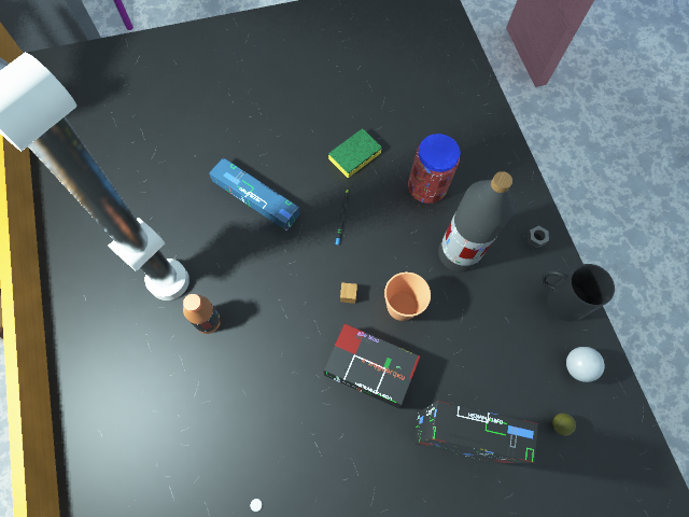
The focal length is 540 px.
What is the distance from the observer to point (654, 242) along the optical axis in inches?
74.74

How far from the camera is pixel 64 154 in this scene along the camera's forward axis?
0.56 meters

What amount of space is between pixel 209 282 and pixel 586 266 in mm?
741

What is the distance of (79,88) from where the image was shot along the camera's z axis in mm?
1265

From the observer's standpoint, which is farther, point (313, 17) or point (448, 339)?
point (313, 17)

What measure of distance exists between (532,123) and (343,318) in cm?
138.2

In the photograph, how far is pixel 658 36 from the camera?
224.2 cm

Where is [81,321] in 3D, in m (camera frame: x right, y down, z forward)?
(-0.522, 0.125, 1.065)

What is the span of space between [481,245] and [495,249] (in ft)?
0.57

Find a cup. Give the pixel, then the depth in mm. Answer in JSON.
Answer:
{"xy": [406, 295], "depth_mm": 1097}

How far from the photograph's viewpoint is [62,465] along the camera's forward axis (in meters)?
0.97

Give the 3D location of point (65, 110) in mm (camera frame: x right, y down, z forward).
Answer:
(-265, -140, 510)

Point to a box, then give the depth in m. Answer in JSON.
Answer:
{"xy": [254, 194], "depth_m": 1.134}

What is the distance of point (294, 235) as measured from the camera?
3.751 ft

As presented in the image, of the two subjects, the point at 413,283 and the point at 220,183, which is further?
the point at 220,183

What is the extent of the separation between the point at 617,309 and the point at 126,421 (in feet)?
5.10

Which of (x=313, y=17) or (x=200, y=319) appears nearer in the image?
(x=200, y=319)

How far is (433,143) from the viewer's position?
1.06m

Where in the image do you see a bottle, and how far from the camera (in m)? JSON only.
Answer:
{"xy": [477, 222], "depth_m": 0.909}

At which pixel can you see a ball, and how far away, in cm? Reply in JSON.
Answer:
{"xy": [564, 423], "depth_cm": 98.0}

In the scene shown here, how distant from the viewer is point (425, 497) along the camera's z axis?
0.96 m
